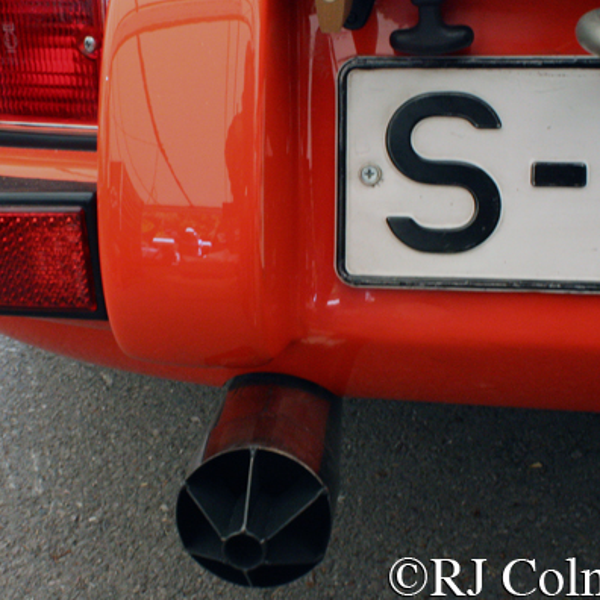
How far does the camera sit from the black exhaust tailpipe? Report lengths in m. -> I'd estimate 0.61 m.
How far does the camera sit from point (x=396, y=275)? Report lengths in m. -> I'd estimate 0.61 m.
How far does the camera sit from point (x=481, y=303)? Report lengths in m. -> I'd estimate 0.61 m.
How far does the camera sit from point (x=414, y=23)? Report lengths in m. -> I'd estimate 0.58 m.
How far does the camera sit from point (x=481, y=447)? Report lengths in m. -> I'd estimate 0.88 m.
